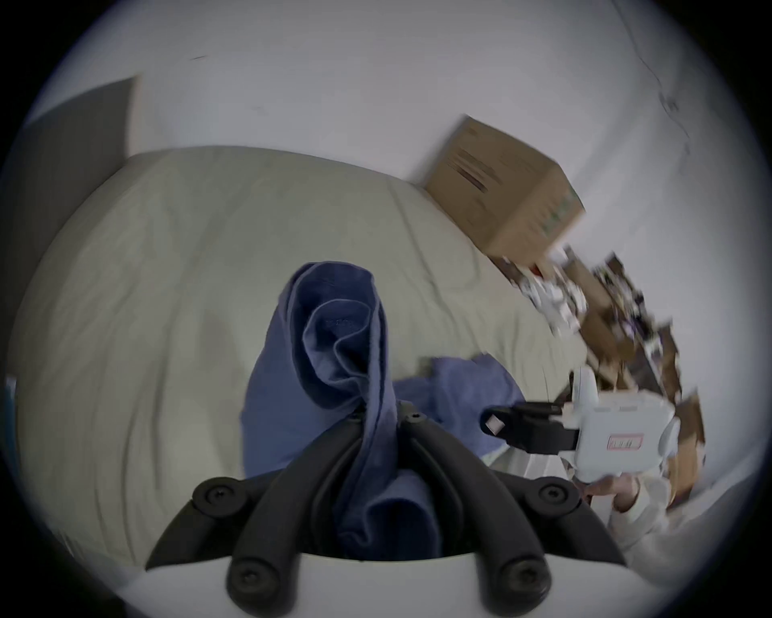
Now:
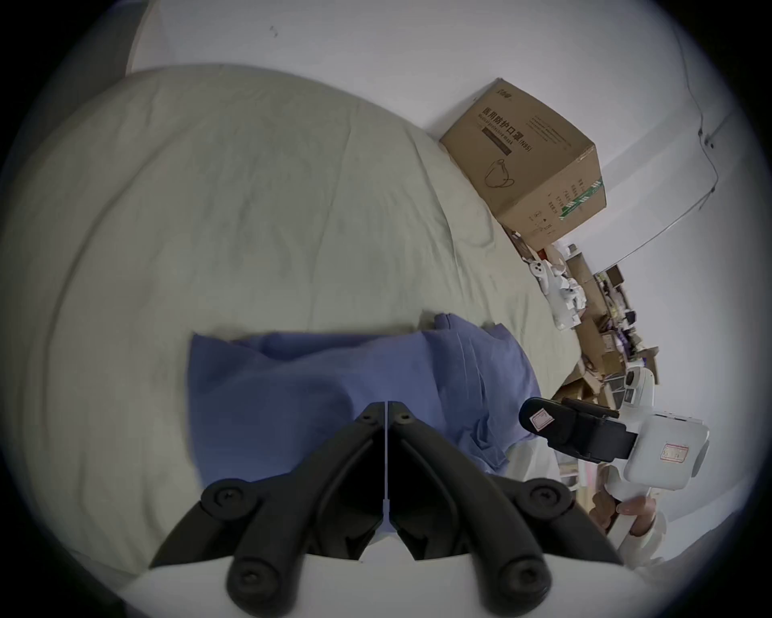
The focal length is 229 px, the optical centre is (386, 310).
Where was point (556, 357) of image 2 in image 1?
[554, 365]
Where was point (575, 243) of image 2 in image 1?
[570, 245]
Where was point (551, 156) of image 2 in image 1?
[521, 181]
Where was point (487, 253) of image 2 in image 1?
[473, 292]
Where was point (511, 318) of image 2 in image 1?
[500, 344]
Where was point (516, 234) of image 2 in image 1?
[504, 260]
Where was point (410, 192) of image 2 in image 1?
[399, 260]
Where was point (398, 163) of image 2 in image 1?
[386, 234]
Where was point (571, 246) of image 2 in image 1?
[566, 250]
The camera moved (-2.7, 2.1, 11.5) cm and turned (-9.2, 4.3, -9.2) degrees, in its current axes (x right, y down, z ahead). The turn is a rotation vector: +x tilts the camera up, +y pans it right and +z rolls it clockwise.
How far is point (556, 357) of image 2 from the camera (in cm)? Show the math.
Match in image 1: (554, 365)
Lens distortion: too large to triangulate
Depth by eye ≈ 54.6 cm
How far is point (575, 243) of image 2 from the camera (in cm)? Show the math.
Match in image 1: (570, 245)
Lens distortion: too large to triangulate
Depth by eye ≈ 204.3 cm
